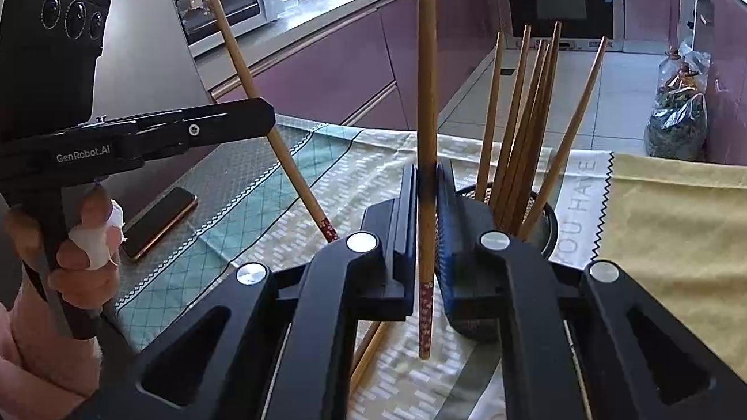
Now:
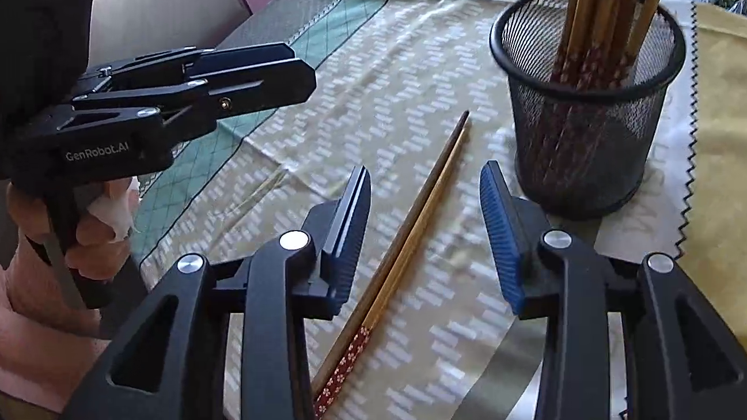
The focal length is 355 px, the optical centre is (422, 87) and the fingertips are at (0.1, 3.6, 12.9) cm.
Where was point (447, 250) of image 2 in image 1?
[393, 361]
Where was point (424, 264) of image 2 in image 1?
[377, 370]
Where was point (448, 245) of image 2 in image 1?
[394, 358]
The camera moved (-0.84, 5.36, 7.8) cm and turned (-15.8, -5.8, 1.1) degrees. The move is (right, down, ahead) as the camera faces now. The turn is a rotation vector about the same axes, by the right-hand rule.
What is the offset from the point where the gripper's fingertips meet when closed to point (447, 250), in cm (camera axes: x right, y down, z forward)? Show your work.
In image 1: (393, 361)
Lens distortion: too large to triangulate
Depth by eye: about 18.0 cm
Right of the camera: about 1.4 cm
Down from the camera: about 9.0 cm
From the fingertips = (right, down, depth) - fingertips = (1.4, 9.0, 18.0) - (0.1, 3.6, 12.9) = (1.3, 5.4, 5.1) cm
Between the fingers? no
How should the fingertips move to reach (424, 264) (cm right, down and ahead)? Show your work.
In image 1: (377, 370)
Lens distortion: too large to triangulate
Depth by eye: about 17.6 cm
Right of the camera: about 0.1 cm
Down from the camera: about 9.7 cm
From the fingertips = (right, down, depth) - fingertips = (0.1, 9.7, 17.6) - (0.1, 3.6, 12.9) = (0.0, 6.1, 4.7) cm
Between the fingers? no
